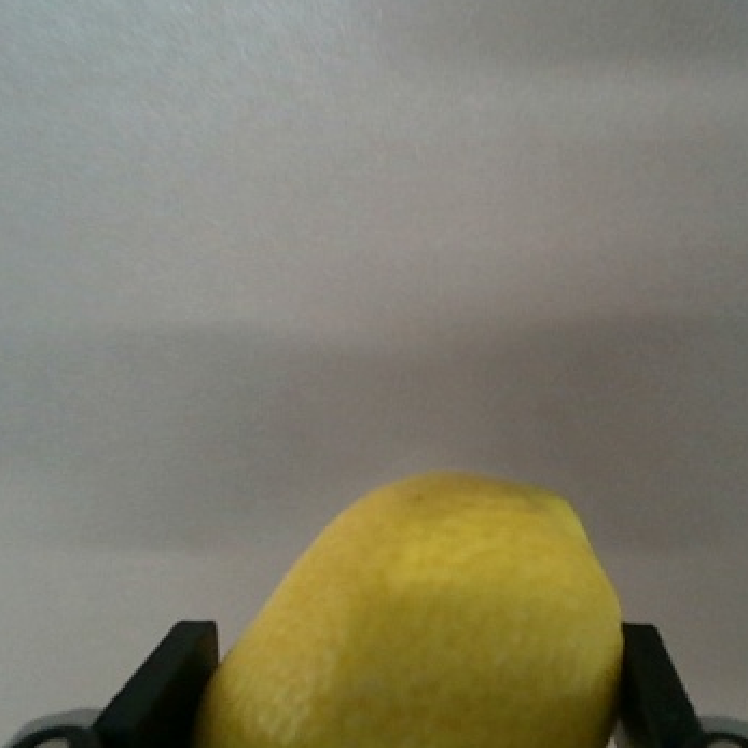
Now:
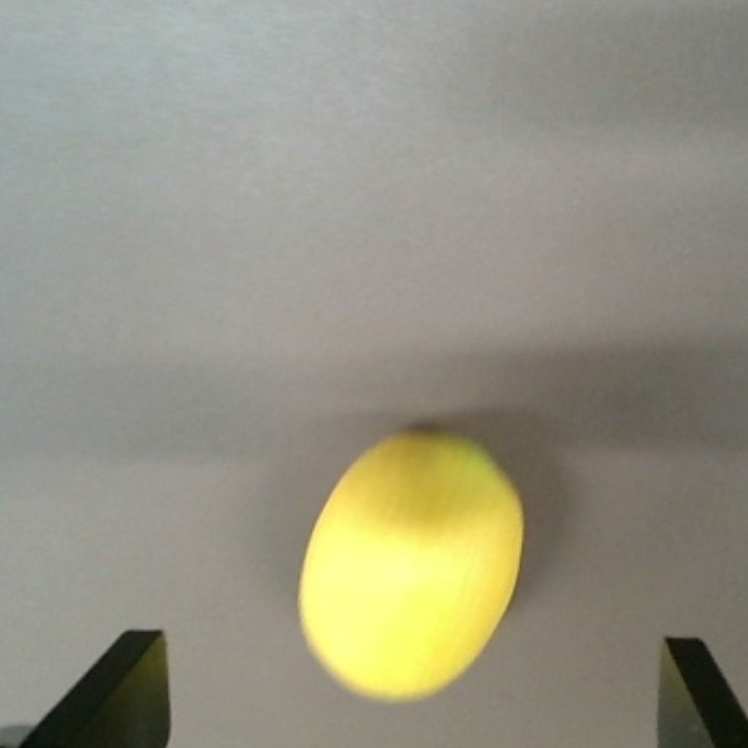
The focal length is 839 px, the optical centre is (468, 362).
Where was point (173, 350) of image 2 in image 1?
[20, 356]
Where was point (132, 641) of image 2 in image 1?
on the gripper
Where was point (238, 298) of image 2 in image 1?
[90, 297]
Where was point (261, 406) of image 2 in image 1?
[128, 418]
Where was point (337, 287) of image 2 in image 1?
[205, 285]
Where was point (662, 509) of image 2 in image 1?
[587, 528]
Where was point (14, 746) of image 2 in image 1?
on the gripper
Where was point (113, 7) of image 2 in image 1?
out of view
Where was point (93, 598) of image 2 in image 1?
out of view
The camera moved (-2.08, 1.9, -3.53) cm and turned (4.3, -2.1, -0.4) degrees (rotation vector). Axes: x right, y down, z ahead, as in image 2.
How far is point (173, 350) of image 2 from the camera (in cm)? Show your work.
Match in image 1: (20, 356)
Lens distortion: small
Without the rotation = (20, 356) rotated by (-4.3, 2.1, 0.4) degrees = (58, 416)
Shift in x = 58 - 173 = -115 px
Pixels from centre = 58 - 468 = -410 px
Depth = (focal length * move right - pixels from centre * move ahead) / shift = (839 * (-2.08) - (-410) * (-3.53)) / (-115) = (-1745.12 - 1447.3) / (-115) = -3192.42 / (-115) = 27.8 cm
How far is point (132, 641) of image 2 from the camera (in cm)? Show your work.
Match in image 1: it moves with the camera, so can't triangulate
Depth ~ 14.2 cm
